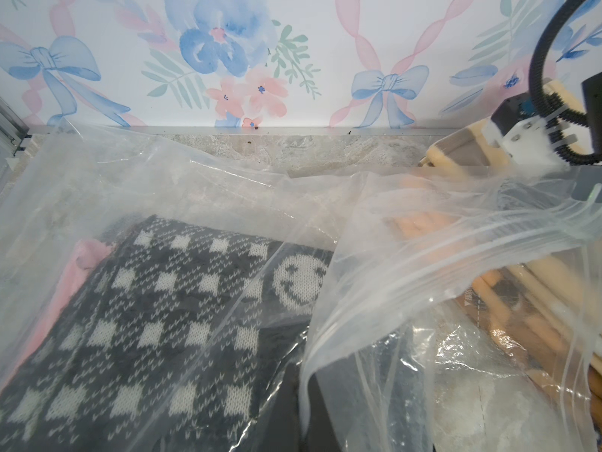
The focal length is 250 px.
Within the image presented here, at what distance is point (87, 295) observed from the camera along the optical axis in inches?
8.50

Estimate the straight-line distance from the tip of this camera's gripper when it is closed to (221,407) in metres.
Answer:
0.123

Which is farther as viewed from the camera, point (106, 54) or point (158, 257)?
point (106, 54)

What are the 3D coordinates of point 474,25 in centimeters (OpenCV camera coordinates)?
(28.1, -30.5, 41.5)

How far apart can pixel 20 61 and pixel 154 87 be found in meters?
0.184

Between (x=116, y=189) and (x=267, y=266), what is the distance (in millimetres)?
313

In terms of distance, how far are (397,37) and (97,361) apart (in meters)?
0.545

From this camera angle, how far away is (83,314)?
0.206m

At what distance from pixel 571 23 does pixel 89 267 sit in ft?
2.529

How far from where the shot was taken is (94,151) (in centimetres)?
43.4

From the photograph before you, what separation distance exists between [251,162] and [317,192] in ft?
0.417

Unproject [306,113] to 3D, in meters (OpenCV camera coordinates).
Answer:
(0.009, -0.210, 0.507)

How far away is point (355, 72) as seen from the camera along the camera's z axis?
45.5 centimetres

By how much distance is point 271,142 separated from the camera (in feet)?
1.567

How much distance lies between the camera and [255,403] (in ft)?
0.595

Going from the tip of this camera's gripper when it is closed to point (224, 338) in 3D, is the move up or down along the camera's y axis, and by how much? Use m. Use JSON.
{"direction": "down", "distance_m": 0.034}

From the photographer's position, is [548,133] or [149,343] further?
[548,133]

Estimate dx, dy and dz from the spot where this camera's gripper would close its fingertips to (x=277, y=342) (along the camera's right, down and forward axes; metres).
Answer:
(-0.020, 0.038, 0.112)

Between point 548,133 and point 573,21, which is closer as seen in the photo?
point 548,133

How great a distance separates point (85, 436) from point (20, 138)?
21.14 inches

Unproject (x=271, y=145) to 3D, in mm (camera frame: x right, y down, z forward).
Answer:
(-56, -140, 473)

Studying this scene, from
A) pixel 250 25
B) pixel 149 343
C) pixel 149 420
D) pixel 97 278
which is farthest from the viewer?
pixel 250 25

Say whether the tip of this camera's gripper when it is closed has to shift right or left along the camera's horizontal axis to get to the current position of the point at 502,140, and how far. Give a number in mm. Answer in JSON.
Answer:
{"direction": "right", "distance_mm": 221}

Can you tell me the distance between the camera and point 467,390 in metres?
0.307

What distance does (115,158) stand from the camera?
1.407 ft

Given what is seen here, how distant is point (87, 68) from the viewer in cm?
40.4

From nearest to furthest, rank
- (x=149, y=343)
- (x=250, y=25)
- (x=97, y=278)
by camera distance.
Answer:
(x=149, y=343) < (x=97, y=278) < (x=250, y=25)
